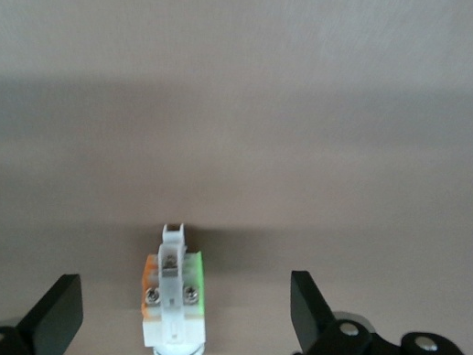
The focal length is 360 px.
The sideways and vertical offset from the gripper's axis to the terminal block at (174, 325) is 1 cm to the left and 3 cm down.
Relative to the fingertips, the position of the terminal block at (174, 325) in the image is lower.
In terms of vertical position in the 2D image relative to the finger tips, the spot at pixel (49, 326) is further down.
